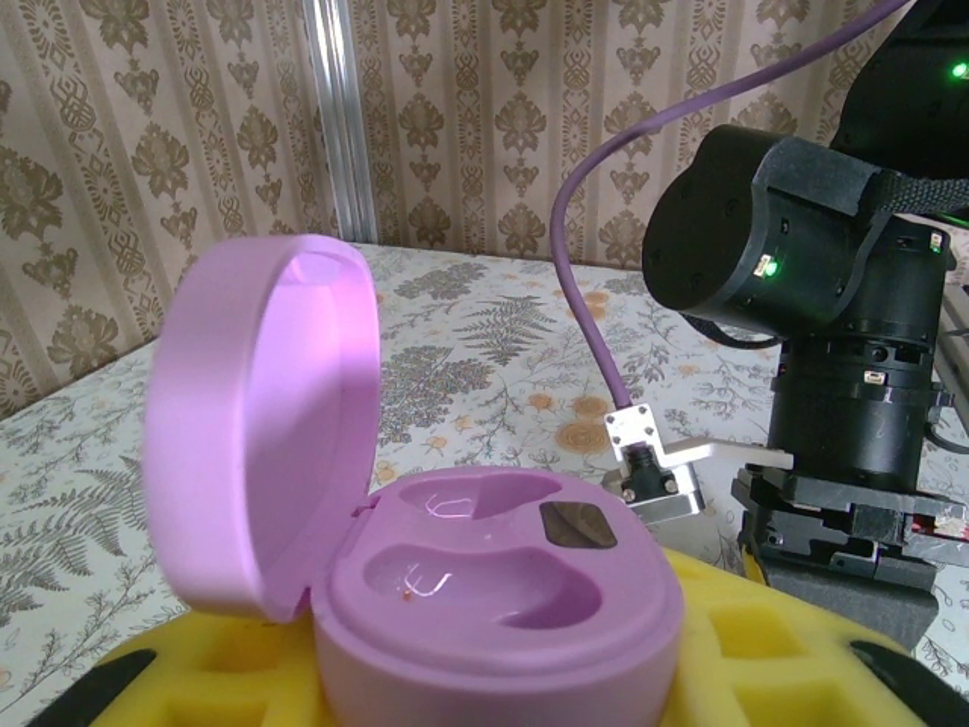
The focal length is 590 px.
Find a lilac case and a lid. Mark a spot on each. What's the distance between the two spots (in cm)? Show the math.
Lilac case: at (288, 364), depth: about 7.9 cm
Lid: at (264, 409), depth: about 7.3 cm
Difference across the image: about 0.6 cm
Depth difference = 7.9 - 7.3 = 0.6 cm
Straight-line distance = sqrt(difference across the image^2 + depth difference^2) = sqrt(0.6^2 + 0.6^2) = 0.8 cm
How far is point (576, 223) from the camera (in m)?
0.773
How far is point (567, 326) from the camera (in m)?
0.588
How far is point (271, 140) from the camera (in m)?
0.726
